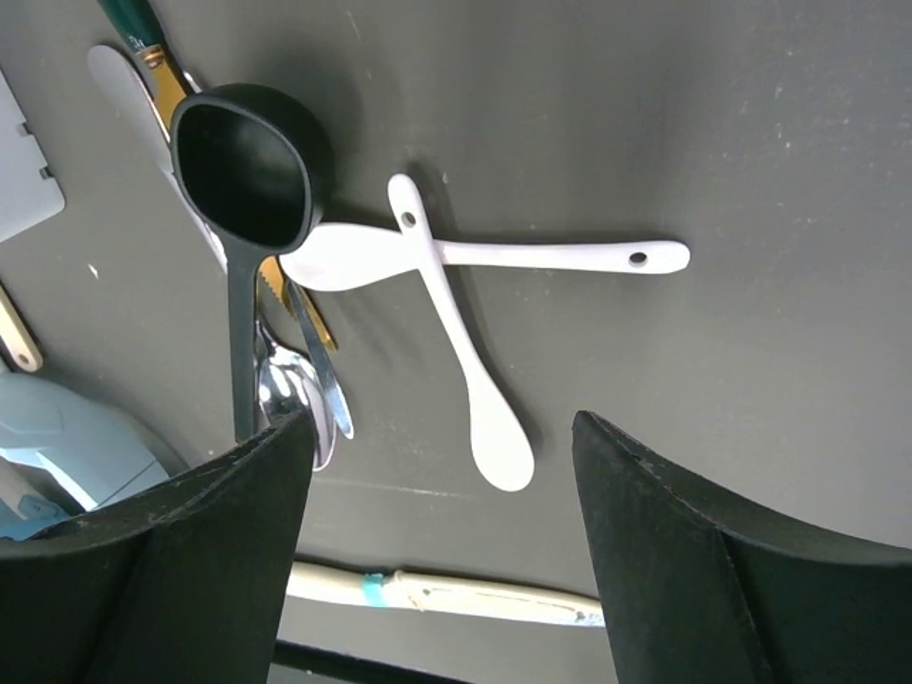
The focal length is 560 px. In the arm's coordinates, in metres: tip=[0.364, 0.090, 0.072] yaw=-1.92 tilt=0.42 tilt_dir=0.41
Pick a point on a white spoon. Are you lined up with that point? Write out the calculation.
White spoon: at (502, 449)
Where the gripper would land: (491, 321)
Offset right in the image ≈ 0.008 m
Offset up in the image ≈ -0.052 m
Image right, in the arm's axes = (cos(yaw), sin(yaw)) = (cos(-1.92), sin(-1.92)) = (-0.342, -0.940)
Image up, in the arm's axes = (-sin(yaw), cos(yaw)) = (0.940, -0.342)
Move = offset right × image right + offset up × image up = 0.008 × (-0.342, -0.940) + (-0.052) × (0.940, -0.342) = (-0.052, 0.010) m
New position = tip + move = (0.364, 0.090) + (-0.052, 0.010) = (0.312, 0.100) m
Distance to move = √((-0.052)² + 0.010²) = 0.053 m
Lined up (within 0.02 m)? 0.053 ≥ 0.02, so no
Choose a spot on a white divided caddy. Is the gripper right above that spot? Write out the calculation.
White divided caddy: at (30, 193)
Where the gripper would land: (491, 321)
Offset right in the image ≈ -0.171 m
Offset up in the image ≈ 0.032 m
Image right, in the arm's axes = (cos(yaw), sin(yaw)) = (cos(-1.92), sin(-1.92)) = (-0.342, -0.940)
Image up, in the arm's axes = (-sin(yaw), cos(yaw)) = (0.940, -0.342)
Move = offset right × image right + offset up × image up = -0.171 × (-0.342, -0.940) + 0.032 × (0.940, -0.342) = (0.089, 0.150) m
New position = tip + move = (0.364, 0.090) + (0.089, 0.150) = (0.453, 0.240) m
Distance to move = √(0.089² + 0.150²) = 0.174 m
Lined up (within 0.02 m)? 0.174 ≥ 0.02, so no
